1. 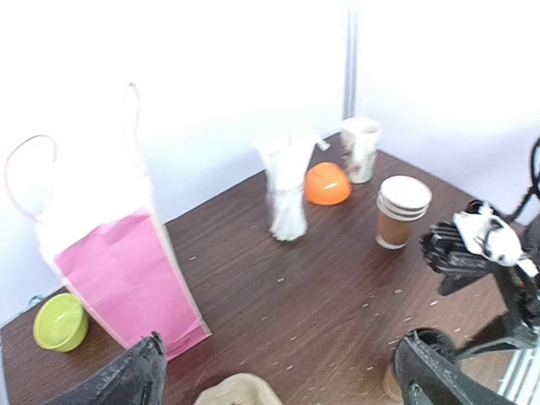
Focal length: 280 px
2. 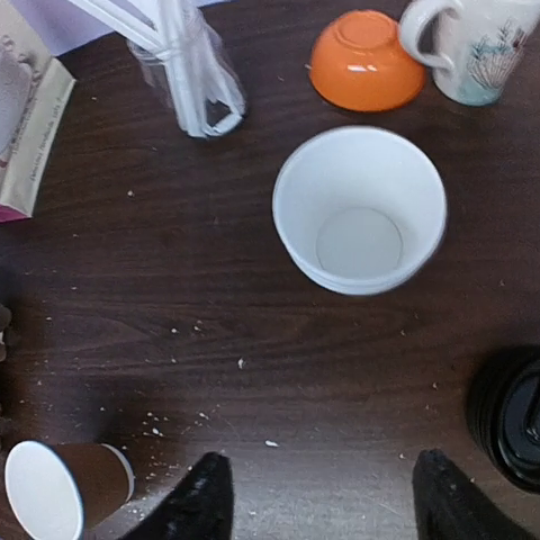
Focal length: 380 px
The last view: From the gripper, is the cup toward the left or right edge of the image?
Left.
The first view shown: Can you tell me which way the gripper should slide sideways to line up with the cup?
Right.
